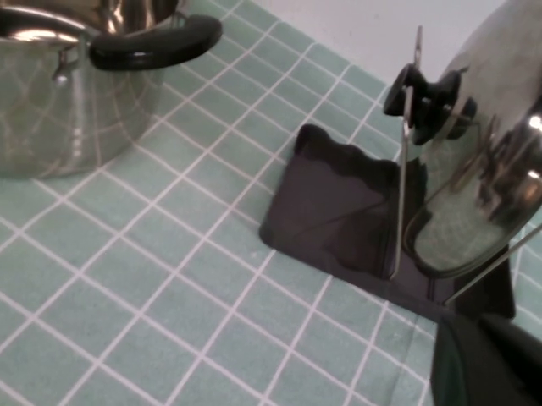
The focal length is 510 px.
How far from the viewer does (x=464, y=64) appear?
0.345m

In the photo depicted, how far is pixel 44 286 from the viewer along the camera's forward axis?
0.329 meters

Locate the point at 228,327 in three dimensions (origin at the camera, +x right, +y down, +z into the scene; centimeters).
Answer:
(-2.8, 7.8, 35.1)

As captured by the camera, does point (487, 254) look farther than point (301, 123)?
No

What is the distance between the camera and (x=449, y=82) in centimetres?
34.7

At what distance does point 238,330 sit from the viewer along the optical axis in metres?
0.352

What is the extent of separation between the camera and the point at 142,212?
386mm

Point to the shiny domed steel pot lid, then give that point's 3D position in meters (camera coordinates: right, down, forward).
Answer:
[478,161], at (0.122, -0.030, 0.302)

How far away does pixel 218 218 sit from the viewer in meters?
0.406

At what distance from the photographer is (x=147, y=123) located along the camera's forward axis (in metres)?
0.428

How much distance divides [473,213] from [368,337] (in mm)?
128

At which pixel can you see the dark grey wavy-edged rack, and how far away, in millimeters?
(339, 216), 451 millimeters

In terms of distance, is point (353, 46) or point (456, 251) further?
point (353, 46)

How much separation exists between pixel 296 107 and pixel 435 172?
21.9 cm

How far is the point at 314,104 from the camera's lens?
0.539 metres

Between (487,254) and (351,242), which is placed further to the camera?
(351,242)

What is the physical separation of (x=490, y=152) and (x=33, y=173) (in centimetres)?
30.3

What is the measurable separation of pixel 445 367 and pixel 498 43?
269mm

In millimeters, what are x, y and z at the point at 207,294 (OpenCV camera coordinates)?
(-44, 57, 361)
